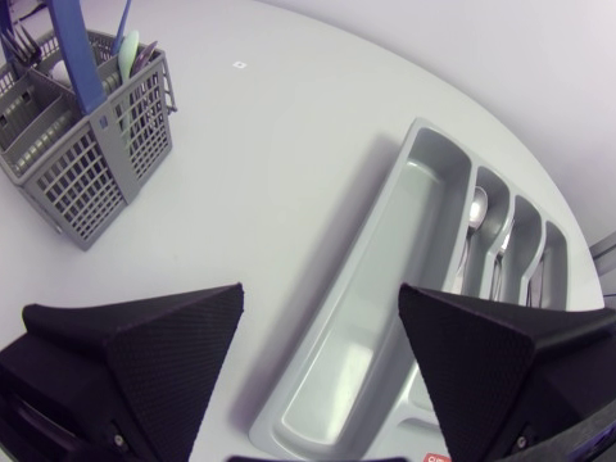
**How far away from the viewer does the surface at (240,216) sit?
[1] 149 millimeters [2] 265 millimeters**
[2] 265 millimeters

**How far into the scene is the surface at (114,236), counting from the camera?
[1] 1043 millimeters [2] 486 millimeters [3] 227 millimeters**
[3] 227 millimeters

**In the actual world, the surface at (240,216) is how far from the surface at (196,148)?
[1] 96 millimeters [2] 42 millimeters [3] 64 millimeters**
[1] 96 millimeters

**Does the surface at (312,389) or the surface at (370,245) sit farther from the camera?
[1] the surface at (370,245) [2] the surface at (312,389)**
[1] the surface at (370,245)

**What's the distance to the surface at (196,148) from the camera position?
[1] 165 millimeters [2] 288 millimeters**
[2] 288 millimeters

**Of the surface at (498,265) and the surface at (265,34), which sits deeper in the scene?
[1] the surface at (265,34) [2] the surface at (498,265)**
[1] the surface at (265,34)

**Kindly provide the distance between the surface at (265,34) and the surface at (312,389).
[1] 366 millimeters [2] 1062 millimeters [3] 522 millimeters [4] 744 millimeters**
[3] 522 millimeters

